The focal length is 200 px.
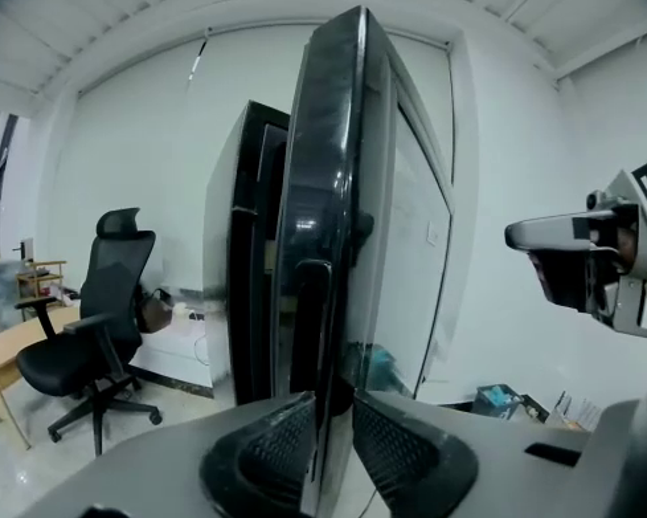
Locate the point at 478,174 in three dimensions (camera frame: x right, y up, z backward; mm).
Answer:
(779, 463, -855)

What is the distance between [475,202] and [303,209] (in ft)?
3.70

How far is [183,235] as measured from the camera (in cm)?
109.3

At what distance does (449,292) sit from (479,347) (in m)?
0.37

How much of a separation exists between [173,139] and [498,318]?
221.7cm

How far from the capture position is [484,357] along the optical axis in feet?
2.83

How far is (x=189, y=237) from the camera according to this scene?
1.09 m

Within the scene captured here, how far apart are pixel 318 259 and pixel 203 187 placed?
1.28 m

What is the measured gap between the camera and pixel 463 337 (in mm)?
870

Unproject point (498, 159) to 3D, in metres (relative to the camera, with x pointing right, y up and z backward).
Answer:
(0.927, 0.578, -0.844)

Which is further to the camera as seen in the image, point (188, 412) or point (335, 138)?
point (188, 412)

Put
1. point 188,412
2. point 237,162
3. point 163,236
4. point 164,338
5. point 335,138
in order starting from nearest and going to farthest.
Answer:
point 335,138, point 237,162, point 188,412, point 164,338, point 163,236

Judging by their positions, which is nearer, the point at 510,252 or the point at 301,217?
the point at 301,217

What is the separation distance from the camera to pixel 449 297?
99.1 cm

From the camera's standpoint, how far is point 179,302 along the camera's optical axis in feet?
3.66

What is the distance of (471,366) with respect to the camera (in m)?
0.87

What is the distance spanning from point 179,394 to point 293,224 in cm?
146.3

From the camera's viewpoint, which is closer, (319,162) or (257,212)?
(319,162)

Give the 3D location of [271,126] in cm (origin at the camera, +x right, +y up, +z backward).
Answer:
(-4.5, 11.6, -16.1)

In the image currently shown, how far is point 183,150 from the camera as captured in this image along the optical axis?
3.489 feet

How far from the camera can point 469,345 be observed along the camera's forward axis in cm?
86.9

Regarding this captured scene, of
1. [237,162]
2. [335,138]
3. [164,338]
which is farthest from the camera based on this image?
[164,338]

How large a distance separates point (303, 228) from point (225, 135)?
1.32 meters
